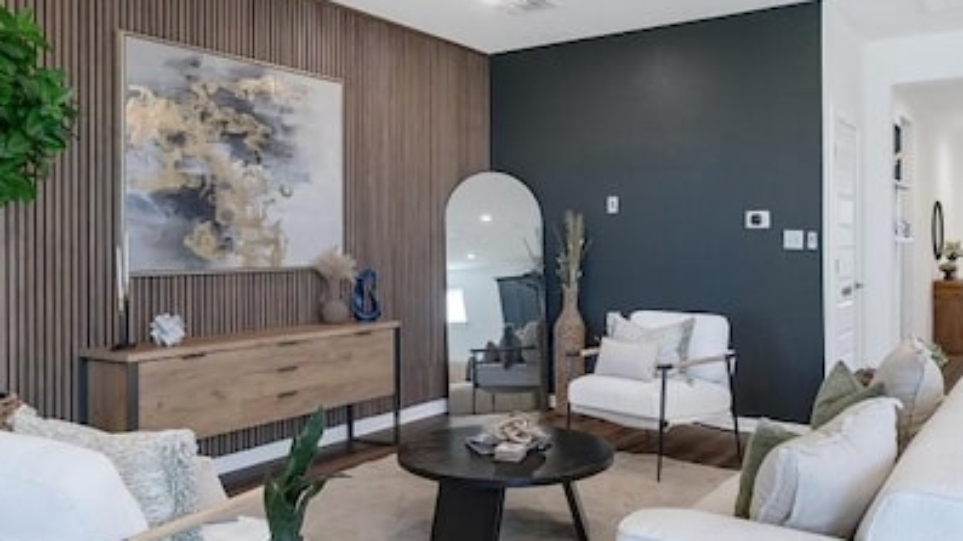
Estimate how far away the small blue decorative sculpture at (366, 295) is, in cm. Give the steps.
Endpoints: (361, 269), (369, 322)
Real size ≈ 33.4 cm
Apparent size = √((369 - 361)² + (322 - 269)²) = 54 px
Focal length ≈ 830 px
Depth = focal length × real size / apparent size = 830 × 33.4 / 54 = 513.4 cm
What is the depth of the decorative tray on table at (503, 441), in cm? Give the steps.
Endpoints: (473, 452), (543, 422)
Real size ≈ 32.0 cm
Apparent size = √((543 - 473)² + (452 - 422)²) = 76 px
Depth = focal length × real size / apparent size = 830 × 32.0 / 76 = 349.5 cm
